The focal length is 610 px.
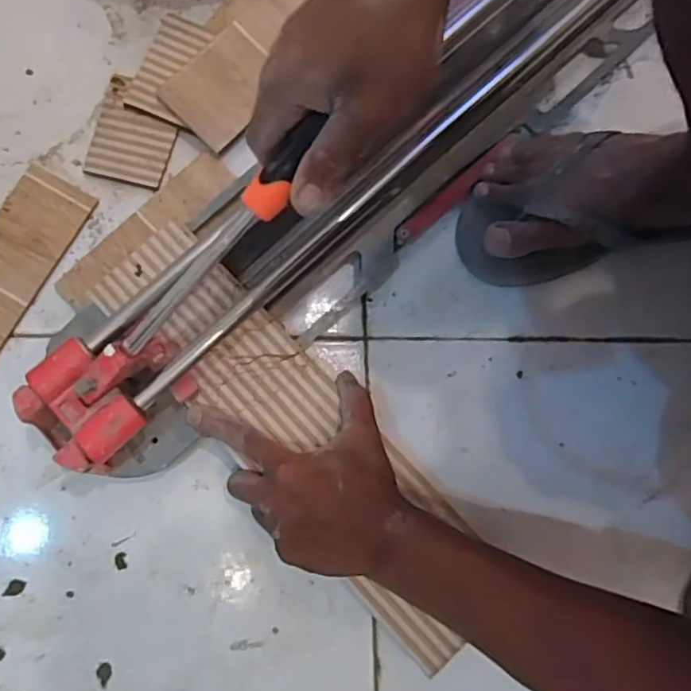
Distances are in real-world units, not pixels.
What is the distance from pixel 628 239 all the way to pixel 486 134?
14.7 centimetres

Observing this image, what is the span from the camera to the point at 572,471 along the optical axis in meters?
0.545

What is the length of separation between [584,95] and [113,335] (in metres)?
0.478

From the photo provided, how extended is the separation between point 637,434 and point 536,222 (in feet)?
0.649

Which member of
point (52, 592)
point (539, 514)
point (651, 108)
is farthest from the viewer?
point (651, 108)

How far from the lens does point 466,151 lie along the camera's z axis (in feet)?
1.827

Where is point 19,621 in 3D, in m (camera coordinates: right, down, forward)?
(-0.263, 0.222, 0.450)

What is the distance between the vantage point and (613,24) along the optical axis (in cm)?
61.6

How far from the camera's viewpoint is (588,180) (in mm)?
537

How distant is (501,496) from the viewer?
0.530 meters

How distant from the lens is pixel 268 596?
48.5 centimetres

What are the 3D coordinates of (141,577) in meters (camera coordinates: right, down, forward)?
(-0.168, 0.187, 0.470)

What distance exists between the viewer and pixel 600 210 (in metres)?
0.529

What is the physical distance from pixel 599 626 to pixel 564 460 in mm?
202

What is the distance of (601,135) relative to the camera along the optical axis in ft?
1.847

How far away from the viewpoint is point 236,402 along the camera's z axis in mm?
477

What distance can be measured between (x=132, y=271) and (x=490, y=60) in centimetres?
37.9

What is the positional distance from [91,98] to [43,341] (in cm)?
23.6

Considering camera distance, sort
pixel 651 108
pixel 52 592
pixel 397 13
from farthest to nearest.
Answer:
1. pixel 651 108
2. pixel 52 592
3. pixel 397 13

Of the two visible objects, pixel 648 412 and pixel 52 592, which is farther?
pixel 648 412

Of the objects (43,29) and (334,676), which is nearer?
(334,676)

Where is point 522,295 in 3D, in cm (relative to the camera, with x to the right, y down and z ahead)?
(14.6, -4.5, 56.2)

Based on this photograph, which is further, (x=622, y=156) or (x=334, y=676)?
(x=622, y=156)
